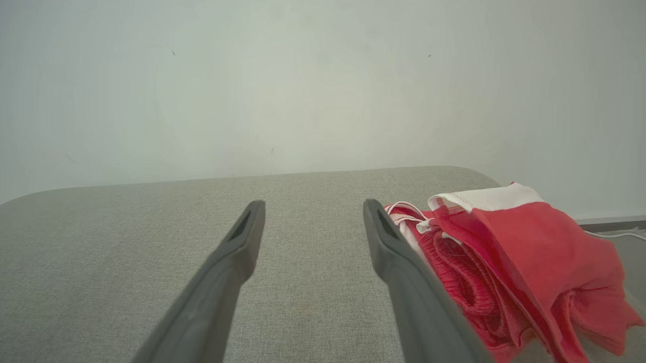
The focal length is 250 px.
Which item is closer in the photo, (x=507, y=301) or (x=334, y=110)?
(x=507, y=301)

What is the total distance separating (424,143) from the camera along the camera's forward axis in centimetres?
61.4

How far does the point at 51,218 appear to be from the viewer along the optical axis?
1.218 feet

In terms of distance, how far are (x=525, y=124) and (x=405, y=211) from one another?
21.12 inches

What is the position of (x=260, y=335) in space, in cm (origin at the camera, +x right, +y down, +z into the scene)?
(-5.0, 13.1, 20.6)

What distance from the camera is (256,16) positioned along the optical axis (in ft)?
1.612

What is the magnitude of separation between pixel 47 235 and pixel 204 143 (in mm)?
343

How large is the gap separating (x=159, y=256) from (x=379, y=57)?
0.529 metres

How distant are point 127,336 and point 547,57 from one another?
841mm

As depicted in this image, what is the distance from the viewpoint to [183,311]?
59 mm

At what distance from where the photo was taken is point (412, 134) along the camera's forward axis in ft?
1.980

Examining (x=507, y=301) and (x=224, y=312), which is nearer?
(x=224, y=312)

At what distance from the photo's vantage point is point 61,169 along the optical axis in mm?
642

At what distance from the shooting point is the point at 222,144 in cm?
61.6

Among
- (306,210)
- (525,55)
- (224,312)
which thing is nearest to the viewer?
(224,312)

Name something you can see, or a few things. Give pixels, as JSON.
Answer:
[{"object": "ribbed gathered band", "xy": [462, 282]}]

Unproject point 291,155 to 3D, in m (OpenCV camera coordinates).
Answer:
(-0.072, -0.062, 0.628)

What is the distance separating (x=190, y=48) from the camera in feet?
1.700
